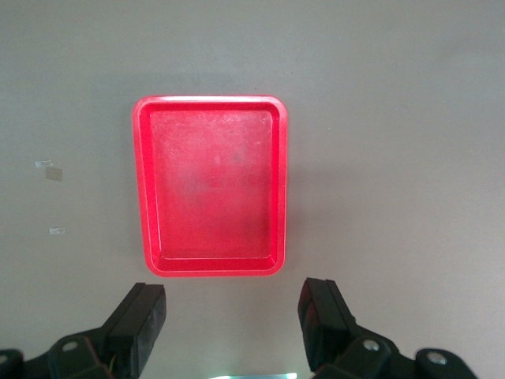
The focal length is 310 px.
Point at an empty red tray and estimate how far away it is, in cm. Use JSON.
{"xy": [213, 185], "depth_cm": 57.2}
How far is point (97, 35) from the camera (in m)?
0.513
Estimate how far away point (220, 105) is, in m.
0.528
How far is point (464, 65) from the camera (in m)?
0.532
